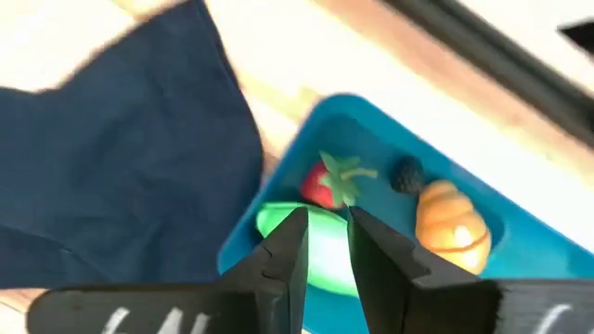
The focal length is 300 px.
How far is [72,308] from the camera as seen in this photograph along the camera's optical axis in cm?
3.5

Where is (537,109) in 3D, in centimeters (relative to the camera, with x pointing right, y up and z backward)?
(15.9, 4.0, -20.0)

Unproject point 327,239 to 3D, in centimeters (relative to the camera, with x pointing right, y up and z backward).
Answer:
(1.6, -4.4, -18.3)

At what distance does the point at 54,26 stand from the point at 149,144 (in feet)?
0.336

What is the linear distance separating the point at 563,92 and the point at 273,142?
0.189 meters

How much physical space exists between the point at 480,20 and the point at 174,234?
0.247 metres

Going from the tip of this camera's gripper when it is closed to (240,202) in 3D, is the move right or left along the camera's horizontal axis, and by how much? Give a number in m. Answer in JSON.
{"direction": "left", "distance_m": 0.051}

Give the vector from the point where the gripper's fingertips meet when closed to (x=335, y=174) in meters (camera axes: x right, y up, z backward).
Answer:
(0.012, 0.014, -0.089)

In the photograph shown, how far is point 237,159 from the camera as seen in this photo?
20.1 centimetres

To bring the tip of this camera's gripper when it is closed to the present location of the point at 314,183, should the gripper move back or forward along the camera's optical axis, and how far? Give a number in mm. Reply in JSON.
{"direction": "forward", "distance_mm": 85}

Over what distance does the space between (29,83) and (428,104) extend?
28.3cm

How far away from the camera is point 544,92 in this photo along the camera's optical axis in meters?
0.187

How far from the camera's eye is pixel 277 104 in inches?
8.31

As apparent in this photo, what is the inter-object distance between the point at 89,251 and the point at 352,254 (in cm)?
19.9

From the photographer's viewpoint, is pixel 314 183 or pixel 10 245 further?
pixel 10 245

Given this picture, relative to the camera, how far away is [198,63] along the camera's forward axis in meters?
0.202

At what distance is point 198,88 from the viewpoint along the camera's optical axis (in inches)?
8.10

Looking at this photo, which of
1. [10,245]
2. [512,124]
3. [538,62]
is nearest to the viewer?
[538,62]

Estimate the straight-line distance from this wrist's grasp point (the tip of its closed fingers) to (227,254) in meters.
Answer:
0.086

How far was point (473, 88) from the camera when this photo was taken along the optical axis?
0.205 metres

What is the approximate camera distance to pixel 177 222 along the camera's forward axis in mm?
216

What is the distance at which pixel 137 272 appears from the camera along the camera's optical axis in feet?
0.672

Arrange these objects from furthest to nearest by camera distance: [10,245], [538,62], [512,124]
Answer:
1. [10,245]
2. [512,124]
3. [538,62]

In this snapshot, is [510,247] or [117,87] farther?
[510,247]

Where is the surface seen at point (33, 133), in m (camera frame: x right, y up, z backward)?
(-0.169, 0.022, -0.188)

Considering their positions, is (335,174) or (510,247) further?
(510,247)

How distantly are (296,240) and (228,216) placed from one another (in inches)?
5.13
